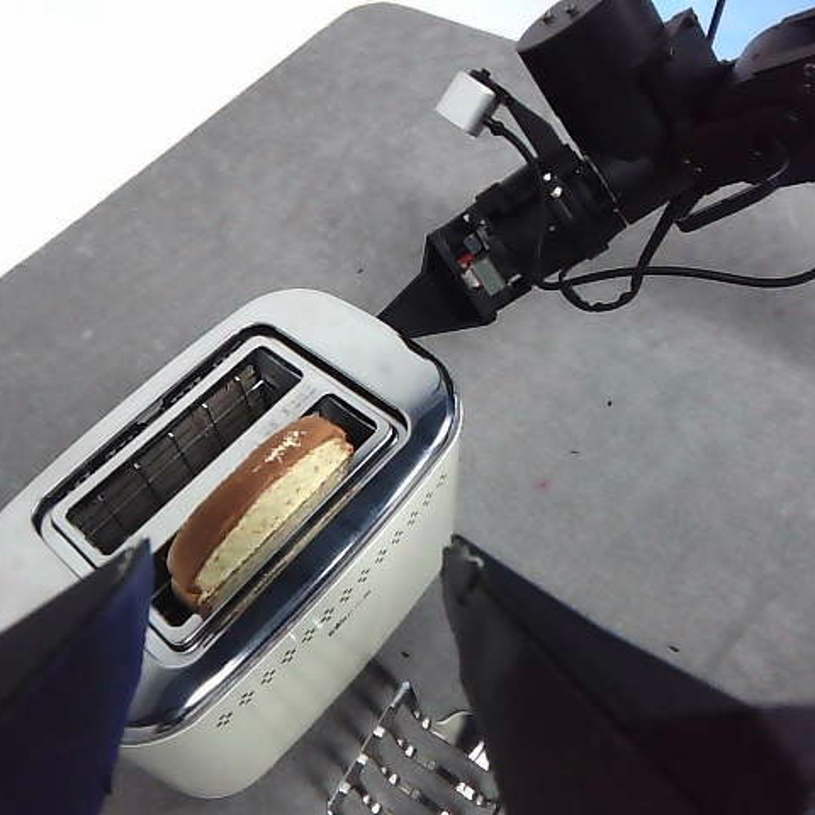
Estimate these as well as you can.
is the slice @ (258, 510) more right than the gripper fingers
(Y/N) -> N
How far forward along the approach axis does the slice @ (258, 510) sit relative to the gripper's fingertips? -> 0.178 meters
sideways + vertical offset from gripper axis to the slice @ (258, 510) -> left: 0.017 meters, down: 0.084 meters
